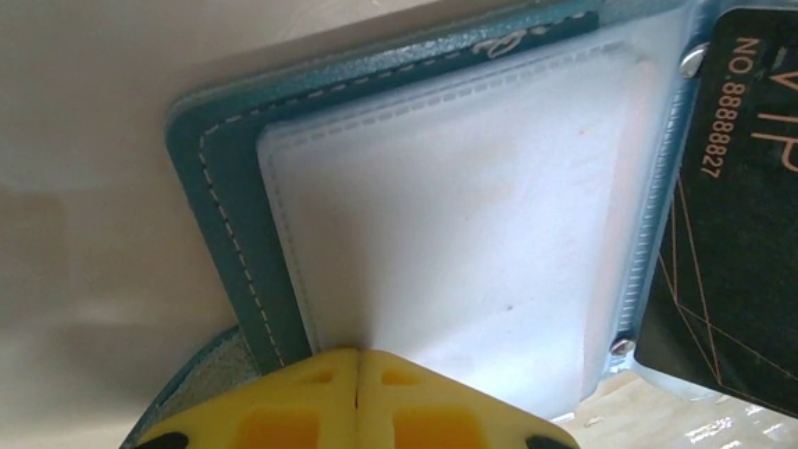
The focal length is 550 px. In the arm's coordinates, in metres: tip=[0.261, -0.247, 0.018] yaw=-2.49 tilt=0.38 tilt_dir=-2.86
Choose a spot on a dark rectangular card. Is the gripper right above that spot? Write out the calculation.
Dark rectangular card: at (737, 216)
Going straight down, the gripper lands at: (342, 344)
Gap right in the image ≈ 0.061 m
Gap up in the image ≈ 0.028 m
Image right, in the arm's axes = (cos(yaw), sin(yaw)) = (cos(-2.49), sin(-2.49)) = (-0.795, -0.606)
Image up, in the arm's axes = (-sin(yaw), cos(yaw)) = (0.606, -0.795)
Move = gap right · image right + gap up · image up = 0.061 · (-0.795, -0.606) + 0.028 · (0.606, -0.795) = (-0.032, -0.059) m
Goal = tip + move = (0.261, -0.247) + (-0.032, -0.059) = (0.229, -0.306) m
Distance to move = √((-0.032)² + (-0.059)²) = 0.067 m
Lined up (within 0.02 m)? 0.067 ≥ 0.02, so no
